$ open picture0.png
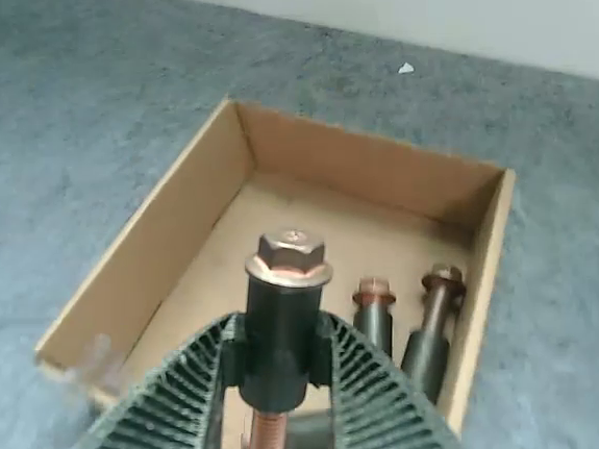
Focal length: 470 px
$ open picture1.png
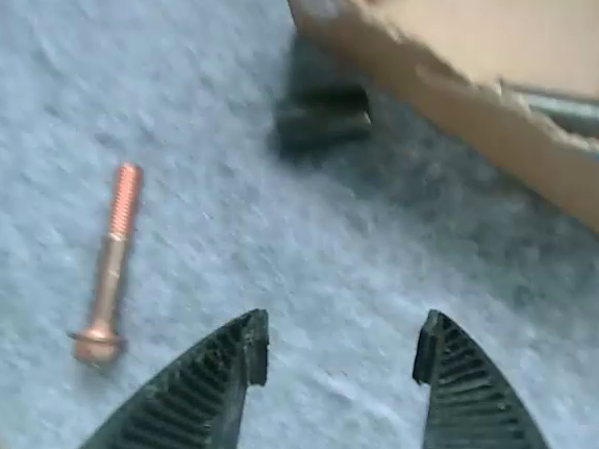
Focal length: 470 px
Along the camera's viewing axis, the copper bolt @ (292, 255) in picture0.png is 0.11 metres out.
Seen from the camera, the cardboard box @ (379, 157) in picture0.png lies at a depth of 0.24 metres.
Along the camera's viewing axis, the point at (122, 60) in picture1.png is 0.20 metres out.
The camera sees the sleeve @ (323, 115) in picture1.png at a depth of 0.17 metres.
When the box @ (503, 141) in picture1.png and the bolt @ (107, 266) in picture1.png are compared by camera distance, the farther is the bolt.
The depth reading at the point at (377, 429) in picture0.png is 0.08 metres.
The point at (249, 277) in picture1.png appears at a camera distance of 0.18 metres.
